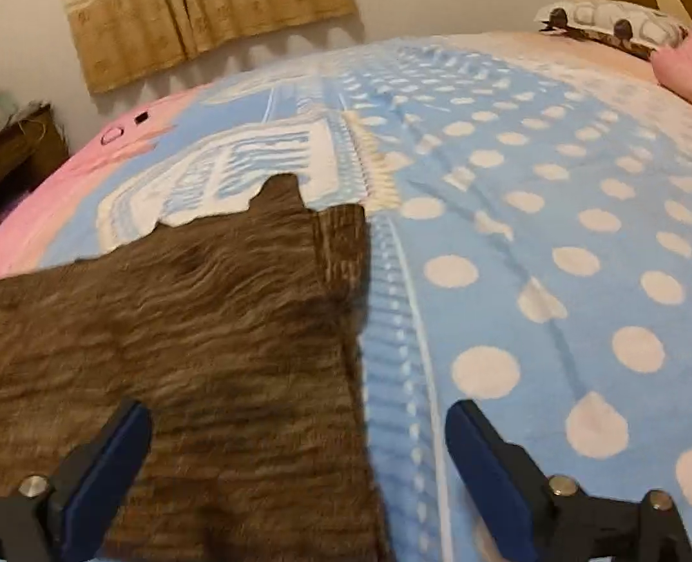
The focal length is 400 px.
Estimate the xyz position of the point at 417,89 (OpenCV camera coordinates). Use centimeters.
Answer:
(11.5, -28.8, 53.9)

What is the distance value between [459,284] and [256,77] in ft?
3.259

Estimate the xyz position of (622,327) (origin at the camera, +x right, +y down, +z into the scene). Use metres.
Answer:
(0.144, 0.022, 0.166)

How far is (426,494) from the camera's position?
129mm

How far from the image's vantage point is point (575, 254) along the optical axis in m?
0.213

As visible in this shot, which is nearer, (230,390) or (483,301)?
(230,390)

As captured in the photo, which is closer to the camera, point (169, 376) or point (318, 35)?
point (169, 376)

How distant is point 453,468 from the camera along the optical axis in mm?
135

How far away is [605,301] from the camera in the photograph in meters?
0.181

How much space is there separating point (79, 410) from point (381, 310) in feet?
0.590

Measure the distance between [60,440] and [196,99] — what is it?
99.3 cm

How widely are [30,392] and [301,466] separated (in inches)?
7.70

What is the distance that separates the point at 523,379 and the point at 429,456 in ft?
0.183

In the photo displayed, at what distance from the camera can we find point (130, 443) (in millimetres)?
86

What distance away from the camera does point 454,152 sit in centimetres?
34.1

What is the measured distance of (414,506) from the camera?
12.6 cm

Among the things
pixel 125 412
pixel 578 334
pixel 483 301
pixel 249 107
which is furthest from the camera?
pixel 249 107

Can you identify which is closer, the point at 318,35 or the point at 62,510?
the point at 62,510

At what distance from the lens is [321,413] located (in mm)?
157

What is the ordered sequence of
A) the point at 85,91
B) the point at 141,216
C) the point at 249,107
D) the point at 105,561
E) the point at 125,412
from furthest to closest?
1. the point at 85,91
2. the point at 249,107
3. the point at 141,216
4. the point at 105,561
5. the point at 125,412

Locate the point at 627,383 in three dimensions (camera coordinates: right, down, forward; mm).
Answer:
(132, 45, 143)

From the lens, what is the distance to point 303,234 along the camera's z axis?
24.2cm

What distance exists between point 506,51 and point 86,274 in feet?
3.010
